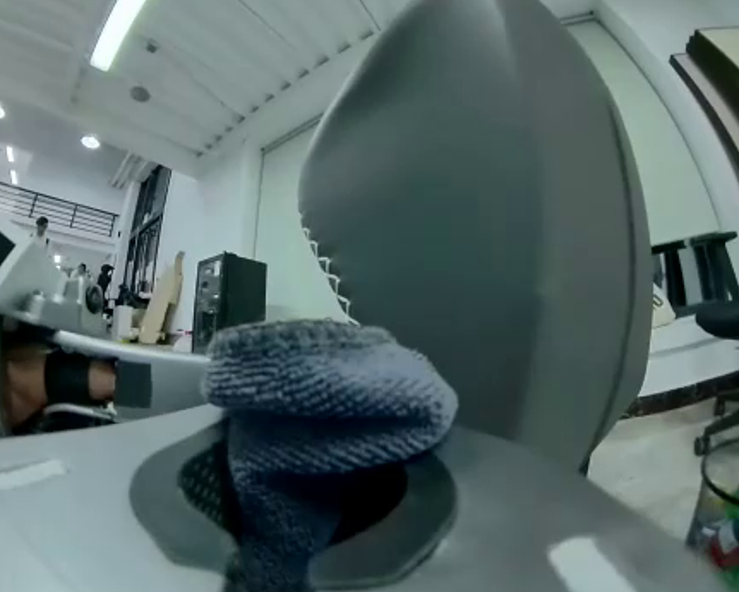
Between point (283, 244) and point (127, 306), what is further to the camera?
point (127, 306)

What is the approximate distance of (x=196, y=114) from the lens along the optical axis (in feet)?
6.843

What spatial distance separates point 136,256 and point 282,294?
18.007 feet

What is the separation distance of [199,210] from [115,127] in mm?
1513

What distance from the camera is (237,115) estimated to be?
2.293m

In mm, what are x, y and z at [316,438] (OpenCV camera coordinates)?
(-14, 41, 69)

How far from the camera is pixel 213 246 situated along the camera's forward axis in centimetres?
252.6

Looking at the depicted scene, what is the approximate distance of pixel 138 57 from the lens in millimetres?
1146

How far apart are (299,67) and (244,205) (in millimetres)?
1510

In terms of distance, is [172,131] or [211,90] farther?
[172,131]

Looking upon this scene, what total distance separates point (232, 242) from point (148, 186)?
18.942 feet

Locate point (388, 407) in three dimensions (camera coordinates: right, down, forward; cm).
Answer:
(0.6, 3.0, 6.9)

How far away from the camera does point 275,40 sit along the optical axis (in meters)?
1.518

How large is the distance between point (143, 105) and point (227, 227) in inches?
70.04

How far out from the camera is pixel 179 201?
311.1 centimetres

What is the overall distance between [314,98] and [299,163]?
65.8cm

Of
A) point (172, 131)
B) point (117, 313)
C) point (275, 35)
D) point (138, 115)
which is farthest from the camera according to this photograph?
point (117, 313)

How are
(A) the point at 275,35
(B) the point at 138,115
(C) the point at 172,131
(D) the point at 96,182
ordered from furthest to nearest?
(D) the point at 96,182 > (C) the point at 172,131 > (B) the point at 138,115 > (A) the point at 275,35

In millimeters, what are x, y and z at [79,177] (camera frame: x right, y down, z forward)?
(-8381, -3359, 4151)

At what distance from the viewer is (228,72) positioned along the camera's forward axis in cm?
171.3

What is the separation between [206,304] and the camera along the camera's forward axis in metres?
1.584

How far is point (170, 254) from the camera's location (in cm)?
306.2
